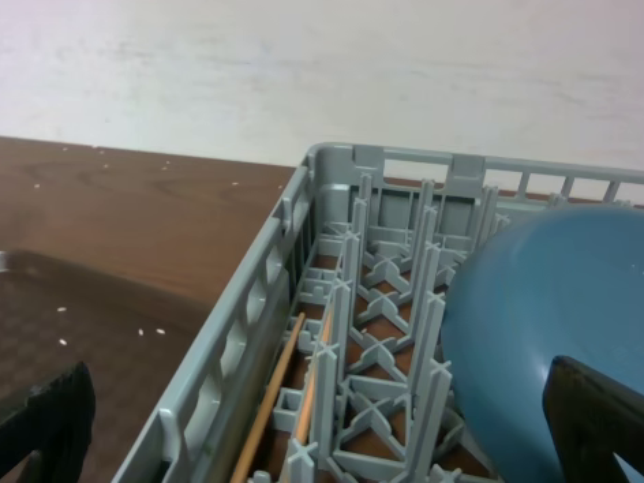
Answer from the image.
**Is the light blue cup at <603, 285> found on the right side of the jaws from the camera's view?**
yes

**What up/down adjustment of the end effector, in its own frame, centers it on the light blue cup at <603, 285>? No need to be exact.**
down: 0.04 m

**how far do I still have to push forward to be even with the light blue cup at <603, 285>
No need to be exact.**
0.12 m

